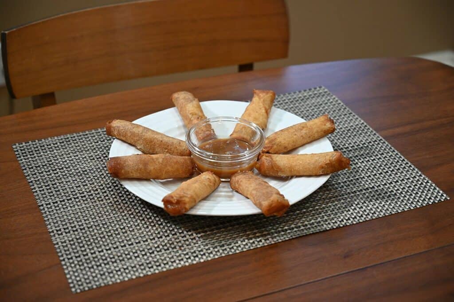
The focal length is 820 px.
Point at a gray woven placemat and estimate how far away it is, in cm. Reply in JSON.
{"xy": [169, 243], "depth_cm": 87.3}
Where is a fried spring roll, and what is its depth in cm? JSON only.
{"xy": [302, 164], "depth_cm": 94.4}
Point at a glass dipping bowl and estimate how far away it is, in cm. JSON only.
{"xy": [225, 159], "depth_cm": 93.4}
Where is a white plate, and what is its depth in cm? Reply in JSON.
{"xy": [221, 193], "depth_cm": 93.0}
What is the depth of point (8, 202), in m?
0.93
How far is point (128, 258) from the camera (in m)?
0.85
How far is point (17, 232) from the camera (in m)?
0.89
